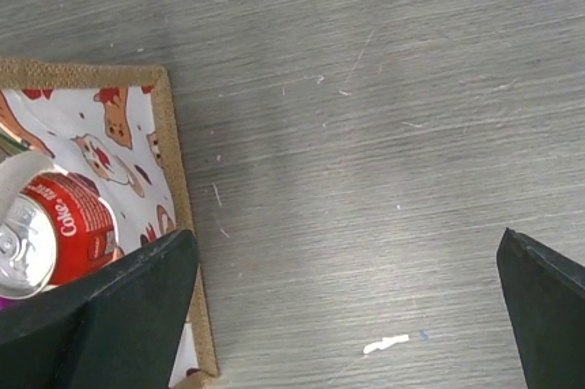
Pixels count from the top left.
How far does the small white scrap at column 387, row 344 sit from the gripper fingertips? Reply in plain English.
The gap between the jaw tips and the small white scrap at column 387, row 344 is about 0.227 metres.
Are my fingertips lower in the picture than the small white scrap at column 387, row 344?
No.
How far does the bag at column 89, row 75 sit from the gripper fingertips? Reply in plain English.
The gap between the jaw tips and the bag at column 89, row 75 is about 0.200 metres.
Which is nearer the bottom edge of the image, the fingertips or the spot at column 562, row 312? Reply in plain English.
The spot at column 562, row 312 is nearer the bottom of the image than the fingertips.
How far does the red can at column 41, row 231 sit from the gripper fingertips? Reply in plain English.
The gap between the jaw tips and the red can at column 41, row 231 is about 0.183 metres.
